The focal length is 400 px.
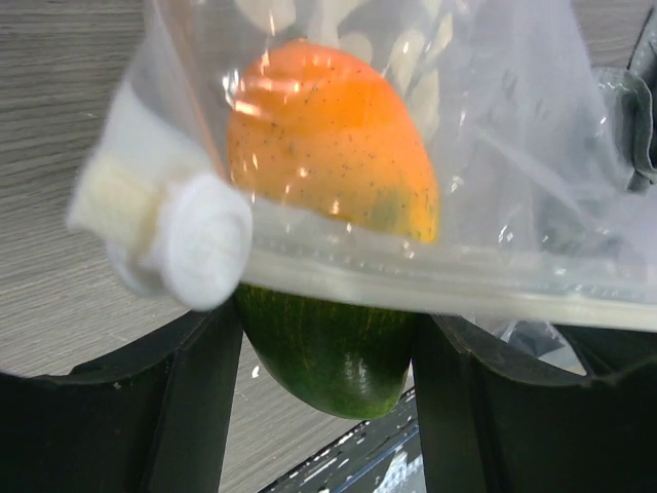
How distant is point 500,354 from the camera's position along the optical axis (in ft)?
0.276

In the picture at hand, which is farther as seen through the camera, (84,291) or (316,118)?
(84,291)

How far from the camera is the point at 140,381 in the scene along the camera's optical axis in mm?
67

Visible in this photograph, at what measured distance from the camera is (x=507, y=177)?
0.364 m

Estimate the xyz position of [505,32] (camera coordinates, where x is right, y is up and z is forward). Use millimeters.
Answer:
(141, 173, 318)

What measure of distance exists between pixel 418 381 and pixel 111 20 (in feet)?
0.607

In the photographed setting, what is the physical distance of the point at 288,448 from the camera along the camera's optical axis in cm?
32.3

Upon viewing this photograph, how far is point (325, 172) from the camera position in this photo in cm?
9.7

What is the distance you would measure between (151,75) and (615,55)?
1.632ft

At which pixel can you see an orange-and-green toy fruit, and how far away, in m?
(331,339), 0.109 m

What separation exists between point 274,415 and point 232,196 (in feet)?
0.810

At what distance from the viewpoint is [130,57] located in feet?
0.570

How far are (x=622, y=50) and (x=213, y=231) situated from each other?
549 millimetres

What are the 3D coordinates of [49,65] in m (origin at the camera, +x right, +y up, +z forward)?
(-0.111, 0.073, 0.159)

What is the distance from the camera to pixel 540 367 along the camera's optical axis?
0.253 feet

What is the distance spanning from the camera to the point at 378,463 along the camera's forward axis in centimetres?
41.1

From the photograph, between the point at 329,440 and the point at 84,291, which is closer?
the point at 84,291

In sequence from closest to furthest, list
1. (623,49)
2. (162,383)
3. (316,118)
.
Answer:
(162,383), (316,118), (623,49)

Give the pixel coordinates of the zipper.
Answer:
(462, 286)
